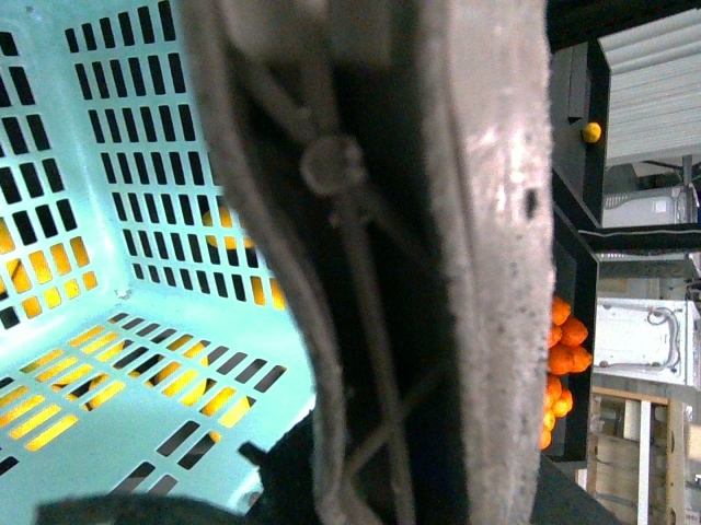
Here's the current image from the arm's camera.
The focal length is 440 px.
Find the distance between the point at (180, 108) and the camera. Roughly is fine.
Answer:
approx. 261 millimetres
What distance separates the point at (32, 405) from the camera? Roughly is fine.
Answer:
approx. 256 millimetres
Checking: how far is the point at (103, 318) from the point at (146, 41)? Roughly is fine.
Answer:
approx. 194 millimetres
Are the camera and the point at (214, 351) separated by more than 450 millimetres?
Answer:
no
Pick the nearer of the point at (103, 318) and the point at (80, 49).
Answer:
the point at (80, 49)
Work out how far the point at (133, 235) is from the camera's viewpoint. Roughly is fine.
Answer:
approx. 318 millimetres
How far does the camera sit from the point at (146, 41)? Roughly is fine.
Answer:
approx. 250 millimetres
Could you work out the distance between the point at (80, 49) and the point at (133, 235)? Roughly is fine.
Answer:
approx. 122 millimetres
